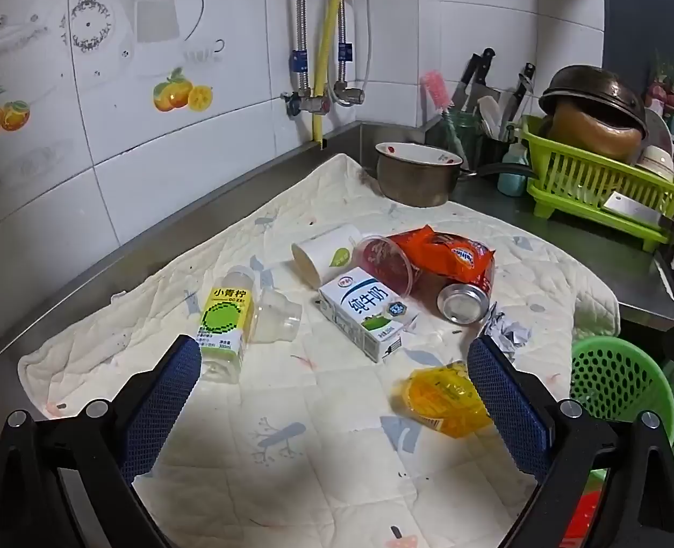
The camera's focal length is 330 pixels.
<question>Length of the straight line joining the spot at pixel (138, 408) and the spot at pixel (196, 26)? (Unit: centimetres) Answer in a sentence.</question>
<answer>Taking depth into account, the spot at pixel (138, 408) and the spot at pixel (196, 26) are 45.0 cm apart.</answer>
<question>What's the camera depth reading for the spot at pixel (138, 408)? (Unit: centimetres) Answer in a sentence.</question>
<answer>The spot at pixel (138, 408) is at a depth of 7.0 cm.</answer>
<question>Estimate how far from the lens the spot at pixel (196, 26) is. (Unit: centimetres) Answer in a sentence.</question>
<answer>The range from the camera to the spot at pixel (196, 26) is 31.3 cm.</answer>
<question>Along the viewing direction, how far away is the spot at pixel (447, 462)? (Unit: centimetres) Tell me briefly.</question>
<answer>The depth of the spot at pixel (447, 462) is 25.7 cm.</answer>
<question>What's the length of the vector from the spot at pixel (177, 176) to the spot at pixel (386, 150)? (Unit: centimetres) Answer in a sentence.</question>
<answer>A string stretched from the spot at pixel (177, 176) to the spot at pixel (386, 150) would measure 45.1 cm.</answer>
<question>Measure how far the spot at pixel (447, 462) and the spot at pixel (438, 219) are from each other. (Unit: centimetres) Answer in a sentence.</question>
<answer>The spot at pixel (447, 462) and the spot at pixel (438, 219) are 44.3 cm apart.</answer>
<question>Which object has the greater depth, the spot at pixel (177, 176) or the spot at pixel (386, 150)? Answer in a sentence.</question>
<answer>Seen from the camera, of the spot at pixel (177, 176) and the spot at pixel (386, 150) the further one is the spot at pixel (386, 150).</answer>
